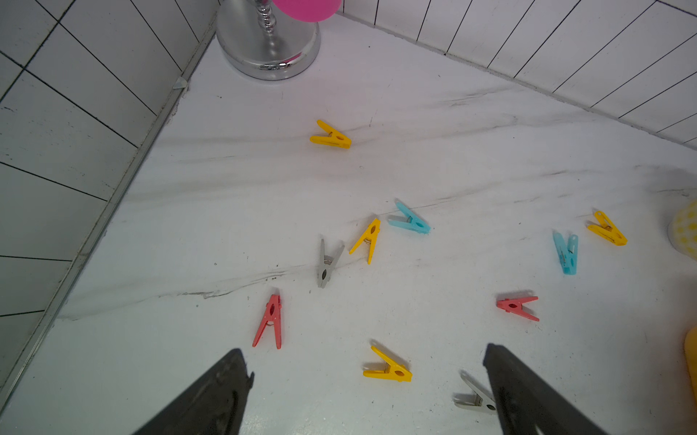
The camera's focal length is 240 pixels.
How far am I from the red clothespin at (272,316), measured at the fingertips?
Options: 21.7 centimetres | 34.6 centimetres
21.7 centimetres

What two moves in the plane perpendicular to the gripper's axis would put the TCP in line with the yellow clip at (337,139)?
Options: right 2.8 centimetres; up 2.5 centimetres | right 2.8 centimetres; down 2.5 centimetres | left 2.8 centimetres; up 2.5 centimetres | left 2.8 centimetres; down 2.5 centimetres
left 2.8 centimetres; up 2.5 centimetres

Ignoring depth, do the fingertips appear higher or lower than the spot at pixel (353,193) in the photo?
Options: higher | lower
lower

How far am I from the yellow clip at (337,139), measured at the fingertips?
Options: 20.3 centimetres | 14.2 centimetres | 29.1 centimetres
29.1 centimetres

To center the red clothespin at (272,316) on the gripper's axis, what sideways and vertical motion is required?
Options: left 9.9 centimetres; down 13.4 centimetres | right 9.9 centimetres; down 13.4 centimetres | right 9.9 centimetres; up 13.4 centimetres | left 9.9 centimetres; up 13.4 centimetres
left 9.9 centimetres; down 13.4 centimetres

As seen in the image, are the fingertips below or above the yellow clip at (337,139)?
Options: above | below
below

